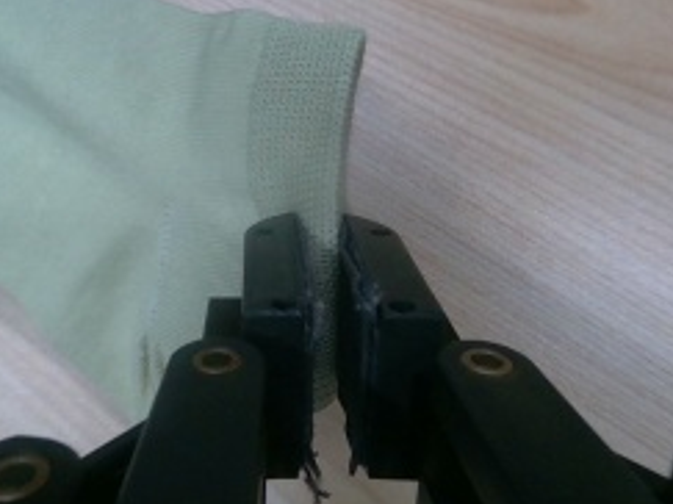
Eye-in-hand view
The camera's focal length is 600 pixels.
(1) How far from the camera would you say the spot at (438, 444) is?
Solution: Approximately 77 millimetres
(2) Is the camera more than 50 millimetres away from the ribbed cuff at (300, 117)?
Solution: Yes
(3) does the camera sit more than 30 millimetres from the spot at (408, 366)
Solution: Yes
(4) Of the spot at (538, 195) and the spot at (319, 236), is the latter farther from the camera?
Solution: No
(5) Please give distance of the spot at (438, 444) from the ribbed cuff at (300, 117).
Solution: Approximately 55 millimetres
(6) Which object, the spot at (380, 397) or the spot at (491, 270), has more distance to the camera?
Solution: The spot at (491, 270)
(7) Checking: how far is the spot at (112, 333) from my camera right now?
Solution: Approximately 144 millimetres
